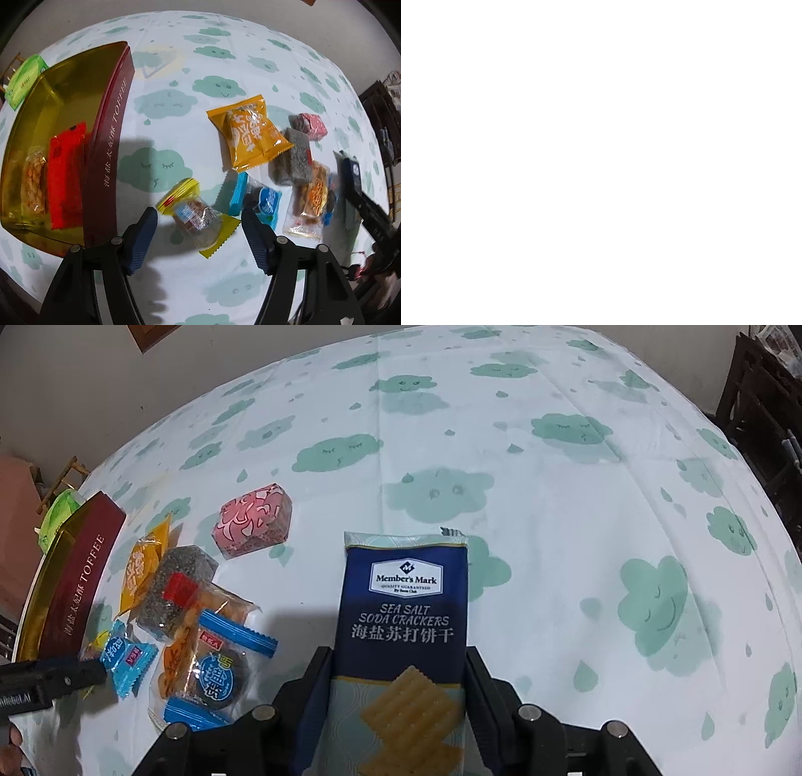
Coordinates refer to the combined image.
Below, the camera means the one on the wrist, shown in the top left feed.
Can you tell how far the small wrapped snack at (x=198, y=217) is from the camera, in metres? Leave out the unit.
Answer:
0.112
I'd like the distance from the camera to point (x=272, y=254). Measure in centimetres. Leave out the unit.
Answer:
6.5
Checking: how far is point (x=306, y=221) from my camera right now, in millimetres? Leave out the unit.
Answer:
135
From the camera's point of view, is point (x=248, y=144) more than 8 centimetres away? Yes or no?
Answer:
yes
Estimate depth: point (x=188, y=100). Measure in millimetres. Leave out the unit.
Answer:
164
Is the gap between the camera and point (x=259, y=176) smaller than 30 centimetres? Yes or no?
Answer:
yes
